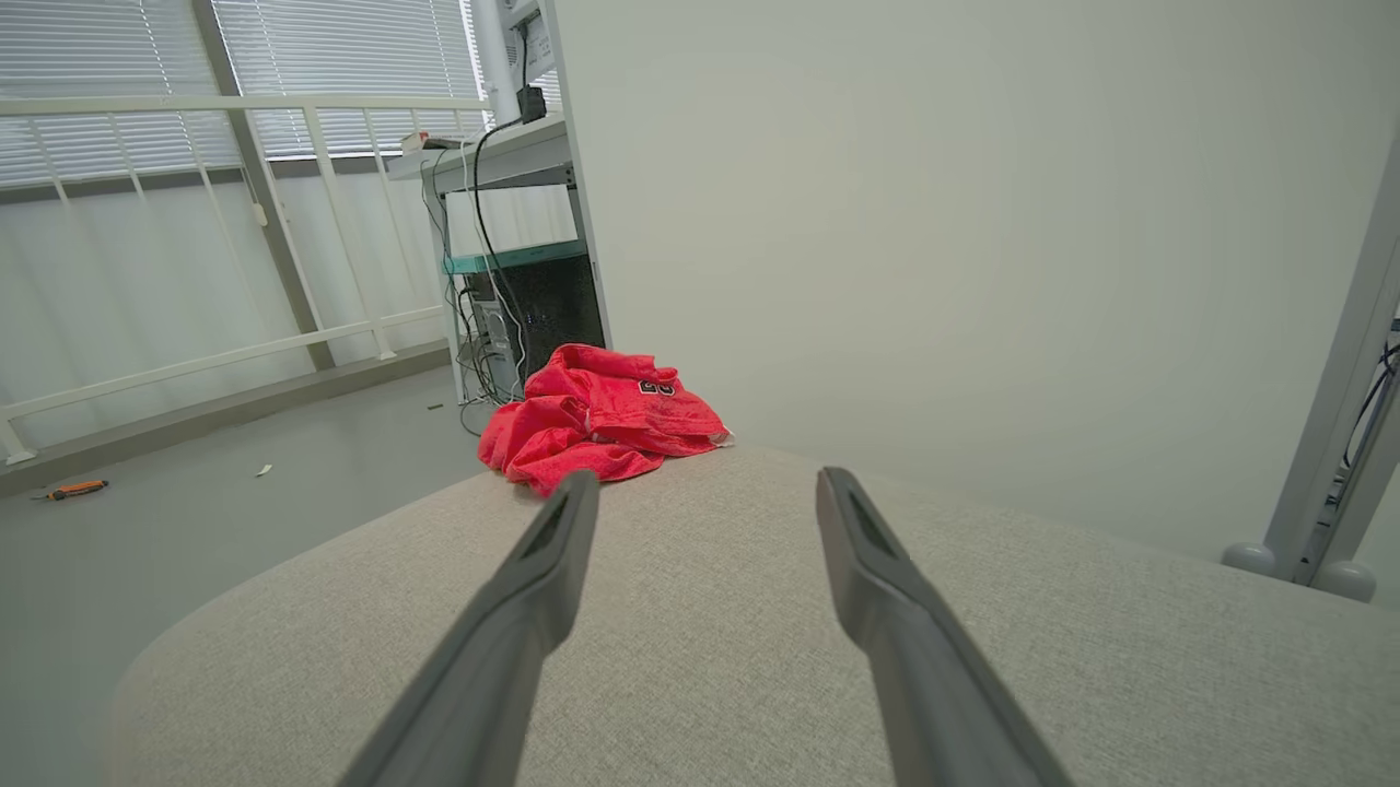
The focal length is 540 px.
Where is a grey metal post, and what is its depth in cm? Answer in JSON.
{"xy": [255, 173], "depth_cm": 209.1}
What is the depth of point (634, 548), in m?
0.359
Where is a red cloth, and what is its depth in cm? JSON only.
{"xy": [609, 417], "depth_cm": 47.8}
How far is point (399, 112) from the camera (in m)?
2.318
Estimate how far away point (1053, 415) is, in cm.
56.5
